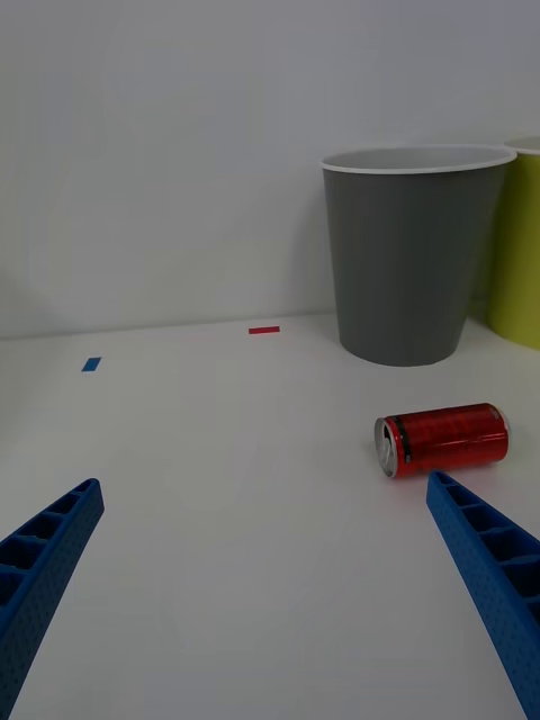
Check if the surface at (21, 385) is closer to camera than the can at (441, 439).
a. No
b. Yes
a
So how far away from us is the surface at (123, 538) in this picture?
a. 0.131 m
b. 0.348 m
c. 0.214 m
b
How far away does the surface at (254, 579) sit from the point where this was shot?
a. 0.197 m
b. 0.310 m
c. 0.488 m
b
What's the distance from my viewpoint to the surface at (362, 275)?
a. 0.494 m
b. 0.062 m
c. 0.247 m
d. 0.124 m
a
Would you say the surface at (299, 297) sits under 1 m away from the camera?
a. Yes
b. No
a
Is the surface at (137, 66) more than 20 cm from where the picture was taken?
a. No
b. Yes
b
